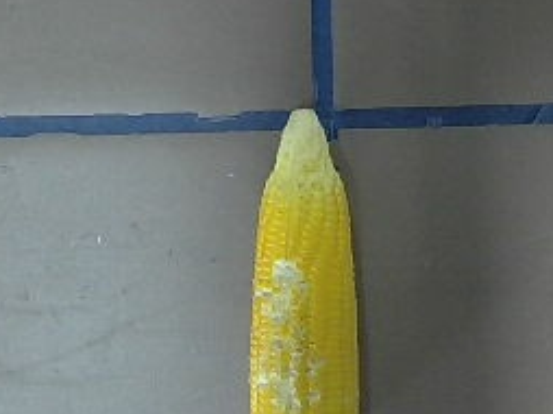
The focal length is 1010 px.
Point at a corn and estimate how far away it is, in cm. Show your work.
Pixel: (305, 367)
Opposite edges: (253, 306), (355, 306)
Apparent size = 355 − 253 = 102 px
Real size ≈ 5.0 cm
Distance from the camera = focal length × real size ÷ apparent size = 1010 × 5.0 ÷ 102 = 49.5 cm
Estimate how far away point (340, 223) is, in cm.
48.1
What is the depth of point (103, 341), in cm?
50.3
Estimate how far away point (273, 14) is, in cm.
48.3
